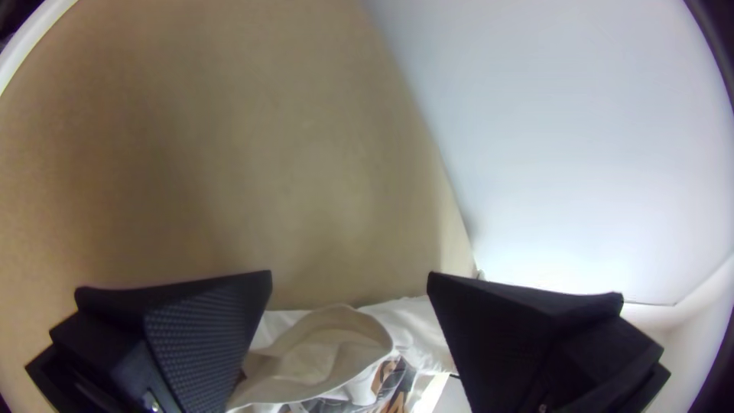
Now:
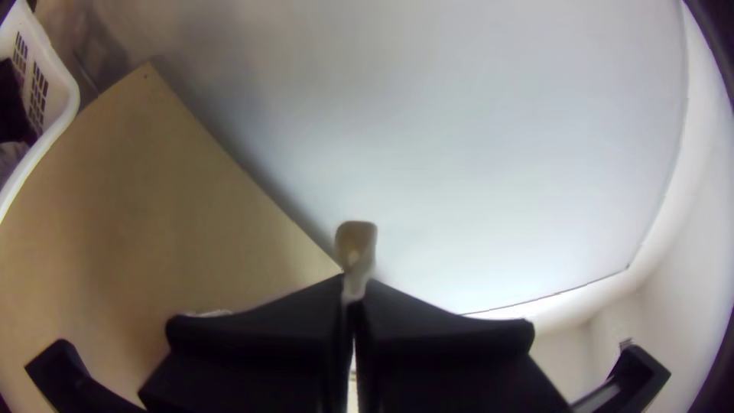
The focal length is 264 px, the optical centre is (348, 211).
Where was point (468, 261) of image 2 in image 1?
[567, 241]
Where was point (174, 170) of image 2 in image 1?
[323, 48]
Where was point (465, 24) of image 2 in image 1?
out of view
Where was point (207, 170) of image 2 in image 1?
[365, 62]
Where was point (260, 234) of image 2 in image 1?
[411, 164]
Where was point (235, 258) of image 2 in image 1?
[384, 195]
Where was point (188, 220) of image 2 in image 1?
[336, 130]
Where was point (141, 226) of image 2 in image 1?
[260, 130]
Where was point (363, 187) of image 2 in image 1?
[515, 134]
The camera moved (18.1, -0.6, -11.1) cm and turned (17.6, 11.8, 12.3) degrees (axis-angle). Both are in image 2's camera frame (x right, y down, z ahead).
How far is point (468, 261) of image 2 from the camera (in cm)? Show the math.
Match in image 1: (567, 241)
Lens distortion: too large to triangulate
Depth ≈ 84.0 cm
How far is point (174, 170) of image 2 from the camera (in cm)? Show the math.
Match in image 1: (323, 48)
Lens distortion: too large to triangulate
Depth ≈ 35.3 cm
